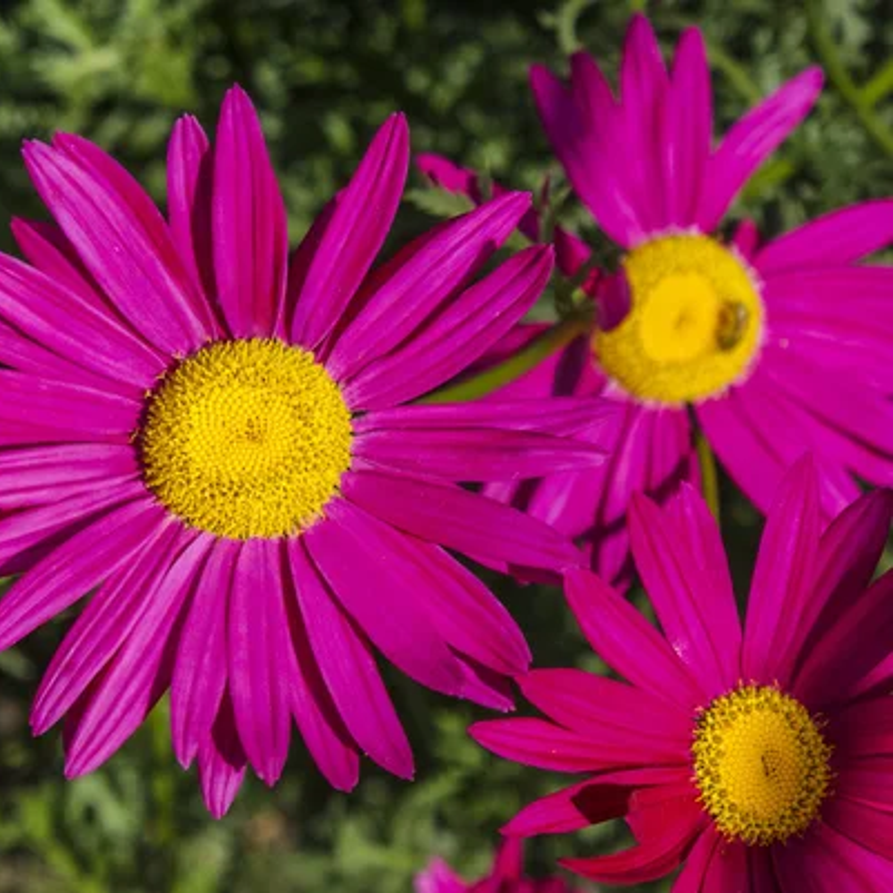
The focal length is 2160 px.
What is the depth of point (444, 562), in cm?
21.3
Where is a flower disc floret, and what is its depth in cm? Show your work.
Location: (246, 439)
Endpoints: (143, 457), (348, 422)
Apparent size = √((348 - 143)² + (457 - 422)²) = 208 px
Physical size ≈ 2.1 cm
Depth = focal length · physical size / apparent size = 2160 · 2.1 / 208 = 21.8 cm
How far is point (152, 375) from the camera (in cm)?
22.2
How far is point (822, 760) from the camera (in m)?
0.216
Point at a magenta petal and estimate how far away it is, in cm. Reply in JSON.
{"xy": [1, 484], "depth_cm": 21.1}
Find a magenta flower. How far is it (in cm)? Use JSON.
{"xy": [228, 457], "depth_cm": 21.4}
